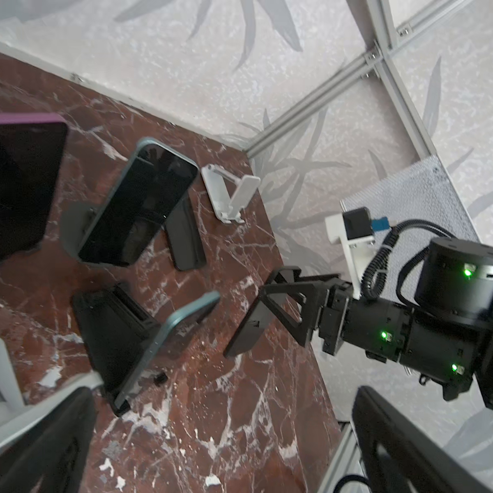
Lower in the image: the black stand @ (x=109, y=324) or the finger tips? The finger tips
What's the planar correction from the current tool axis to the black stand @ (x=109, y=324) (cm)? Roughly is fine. Left by 13 centimetres; down by 13 centimetres
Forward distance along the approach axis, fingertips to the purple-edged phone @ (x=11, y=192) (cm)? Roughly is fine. 15 centimetres
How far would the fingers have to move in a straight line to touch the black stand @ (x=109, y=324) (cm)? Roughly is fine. 27 centimetres
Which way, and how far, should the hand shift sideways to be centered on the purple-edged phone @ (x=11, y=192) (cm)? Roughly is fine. Left by 17 centimetres
